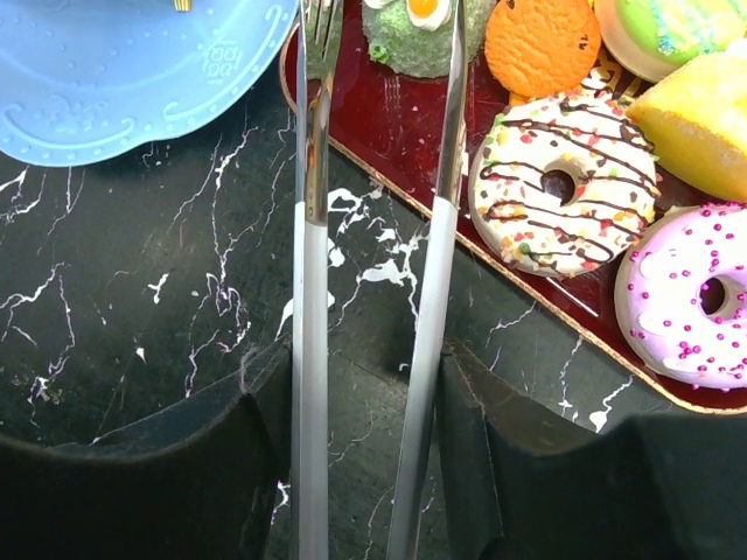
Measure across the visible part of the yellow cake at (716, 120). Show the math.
Physical size ≈ 4.9 cm
Edge pixels: (689, 184), (743, 58)
Size in pixels = √((743 − 689)² + (184 − 58)²) = 137 px
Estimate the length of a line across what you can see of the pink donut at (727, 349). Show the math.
Physical size ≈ 6.5 cm
Edge pixels: (724, 205), (724, 389)
Size in pixels = 389 − 205 = 184 px
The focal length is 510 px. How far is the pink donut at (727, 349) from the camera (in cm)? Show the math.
Distance = focal length × physical size / size in pixels = 510 × 6.5 / 184 = 18.0 cm
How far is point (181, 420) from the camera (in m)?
0.08
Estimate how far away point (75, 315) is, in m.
0.26
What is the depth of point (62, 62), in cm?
24.8
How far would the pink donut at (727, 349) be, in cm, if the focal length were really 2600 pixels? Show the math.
Distance = focal length × physical size / size in pixels = 2600 × 6.5 / 184 = 91.8 cm
